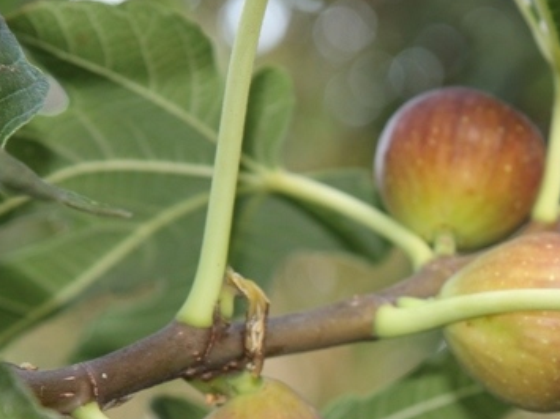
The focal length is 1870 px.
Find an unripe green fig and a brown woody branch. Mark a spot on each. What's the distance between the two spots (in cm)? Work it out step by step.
Unripe green fig: pixel (535, 337), depth ≈ 42.1 cm
Brown woody branch: pixel (213, 347), depth ≈ 42.0 cm
Gap in the image plane ≈ 7.2 cm
Depth gap = 42.1 − 42.0 = 0.1 cm
Straight-line distance = √(gap in the image plane² + depth gap²) = √(7.2² + 0.1²) = 7.2 cm
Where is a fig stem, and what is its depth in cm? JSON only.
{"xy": [229, 147], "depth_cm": 40.5}
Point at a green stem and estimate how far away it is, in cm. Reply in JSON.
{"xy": [552, 301], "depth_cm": 40.3}
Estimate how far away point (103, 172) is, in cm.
52.3
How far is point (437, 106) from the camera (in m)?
0.48
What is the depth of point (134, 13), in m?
0.48
